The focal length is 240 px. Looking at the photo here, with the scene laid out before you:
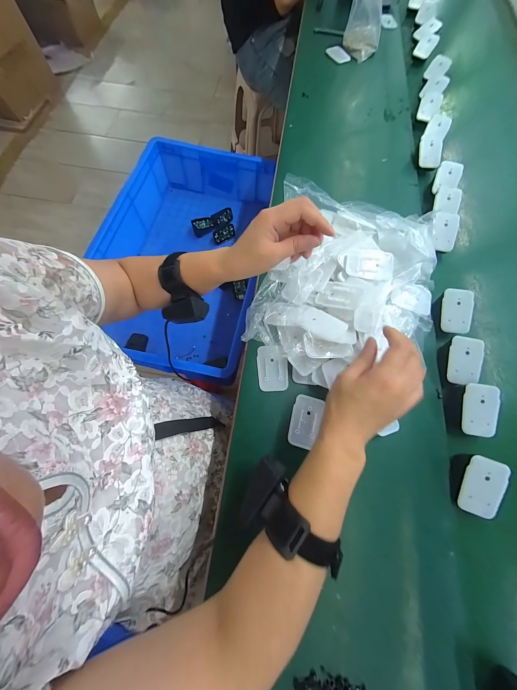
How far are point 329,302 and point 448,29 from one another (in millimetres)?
1509

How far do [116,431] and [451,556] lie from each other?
40.8 centimetres

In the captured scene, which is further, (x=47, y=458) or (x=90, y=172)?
(x=90, y=172)

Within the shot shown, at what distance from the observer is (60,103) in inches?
53.68

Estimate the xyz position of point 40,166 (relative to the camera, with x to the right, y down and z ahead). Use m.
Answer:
(-1.132, -0.928, 1.259)

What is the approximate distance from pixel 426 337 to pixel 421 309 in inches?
1.64

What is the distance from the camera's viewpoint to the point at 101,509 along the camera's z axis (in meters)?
0.206

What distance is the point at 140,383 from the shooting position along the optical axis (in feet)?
0.859

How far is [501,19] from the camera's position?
2.894 ft

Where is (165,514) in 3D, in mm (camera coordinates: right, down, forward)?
(-117, 212, 305)

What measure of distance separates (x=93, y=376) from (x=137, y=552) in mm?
155

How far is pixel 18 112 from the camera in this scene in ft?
4.325

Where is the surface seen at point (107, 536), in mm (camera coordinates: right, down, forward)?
(-125, 158, 201)

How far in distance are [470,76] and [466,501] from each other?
5.615ft

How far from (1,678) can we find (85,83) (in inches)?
97.02

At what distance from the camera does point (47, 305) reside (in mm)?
181

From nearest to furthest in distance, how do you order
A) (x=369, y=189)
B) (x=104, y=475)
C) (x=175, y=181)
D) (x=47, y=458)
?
(x=47, y=458) < (x=104, y=475) < (x=369, y=189) < (x=175, y=181)

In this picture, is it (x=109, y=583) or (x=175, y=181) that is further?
(x=175, y=181)

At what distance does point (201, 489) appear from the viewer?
36.4cm

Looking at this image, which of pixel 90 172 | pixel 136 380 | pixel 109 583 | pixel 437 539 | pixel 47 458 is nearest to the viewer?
pixel 47 458

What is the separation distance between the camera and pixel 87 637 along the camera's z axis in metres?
0.164

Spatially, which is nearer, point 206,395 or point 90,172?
point 206,395

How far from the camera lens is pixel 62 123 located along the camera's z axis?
53.38 inches
